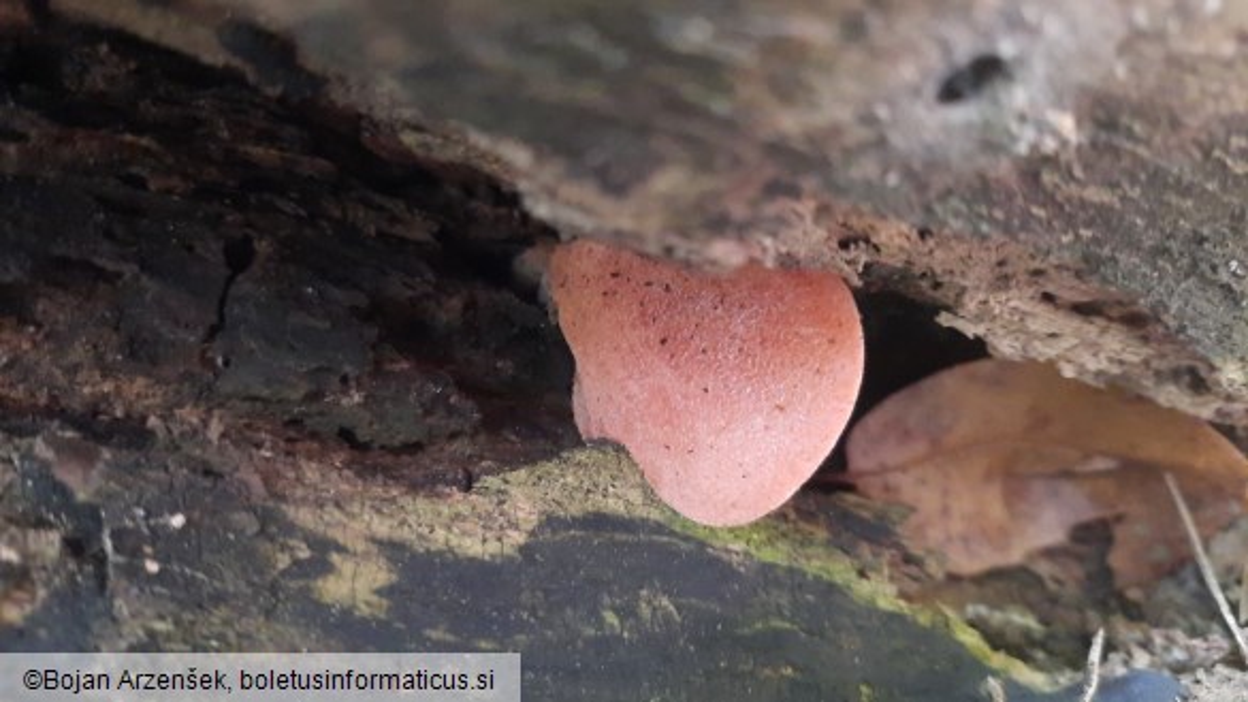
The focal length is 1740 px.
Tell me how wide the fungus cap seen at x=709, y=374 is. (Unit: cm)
approx. 4.8 cm
